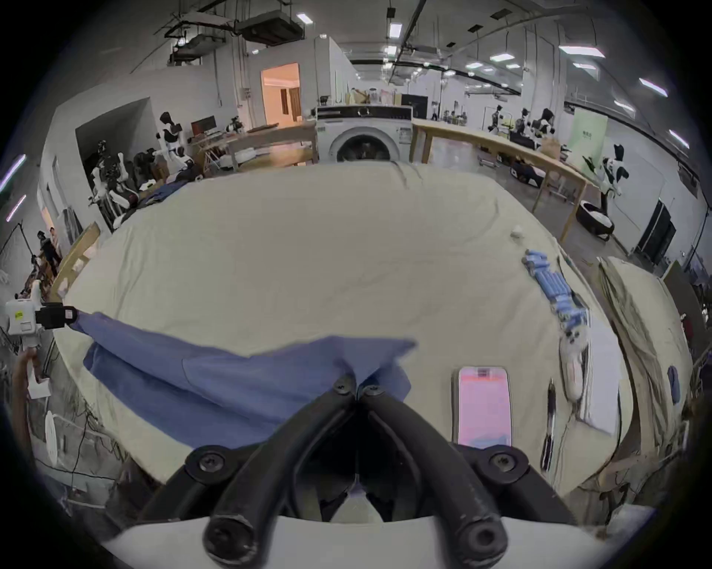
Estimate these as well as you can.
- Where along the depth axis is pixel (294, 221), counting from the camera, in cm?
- about 47.8 centimeters
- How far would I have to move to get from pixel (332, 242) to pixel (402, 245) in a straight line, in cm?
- about 13.9 centimeters
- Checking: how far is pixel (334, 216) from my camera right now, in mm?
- about 485 millimeters
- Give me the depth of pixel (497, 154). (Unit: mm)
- about 3646 millimeters
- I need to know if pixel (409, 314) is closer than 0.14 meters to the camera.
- no
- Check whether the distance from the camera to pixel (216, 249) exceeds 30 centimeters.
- yes
